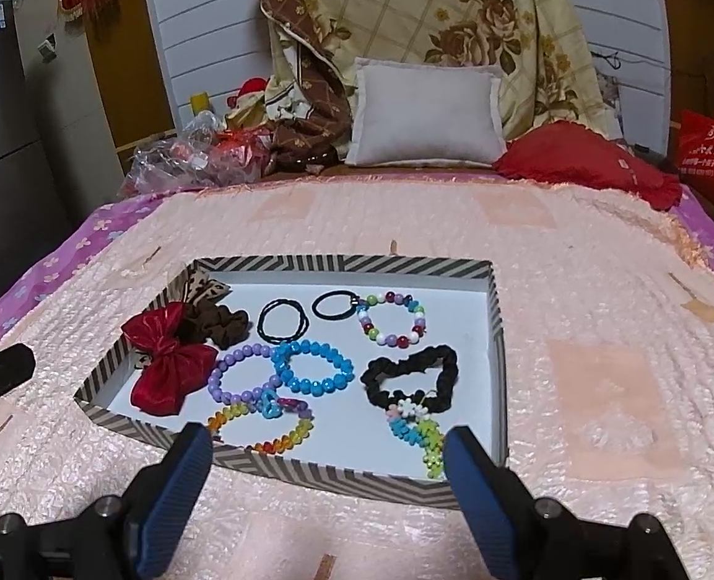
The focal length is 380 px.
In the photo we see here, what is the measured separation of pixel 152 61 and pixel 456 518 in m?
1.552

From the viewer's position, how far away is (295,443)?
0.240m

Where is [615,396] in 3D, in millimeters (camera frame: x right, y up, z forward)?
(206, -76, 239)

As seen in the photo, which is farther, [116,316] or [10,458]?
[116,316]

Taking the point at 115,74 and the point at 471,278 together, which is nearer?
the point at 471,278

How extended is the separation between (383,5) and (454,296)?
94.0cm

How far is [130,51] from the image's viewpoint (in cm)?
103.8

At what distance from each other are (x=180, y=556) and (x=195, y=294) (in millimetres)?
270

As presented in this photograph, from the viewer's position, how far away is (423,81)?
935 mm

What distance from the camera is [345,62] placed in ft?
3.192

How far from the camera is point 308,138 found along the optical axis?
93.1cm

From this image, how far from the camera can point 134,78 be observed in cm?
110.5

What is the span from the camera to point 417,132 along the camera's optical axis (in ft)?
2.942

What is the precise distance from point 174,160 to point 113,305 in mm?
655

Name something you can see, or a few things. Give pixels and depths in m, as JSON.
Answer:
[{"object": "bed", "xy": [620, 390], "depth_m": 0.242}, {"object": "striped tray", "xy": [498, 340], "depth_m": 0.267}]

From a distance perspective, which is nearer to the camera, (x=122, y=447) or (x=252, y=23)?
(x=122, y=447)

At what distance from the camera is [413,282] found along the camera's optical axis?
1.224 feet

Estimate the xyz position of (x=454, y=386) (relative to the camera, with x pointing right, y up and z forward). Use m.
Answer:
(0.073, -0.071, 0.269)
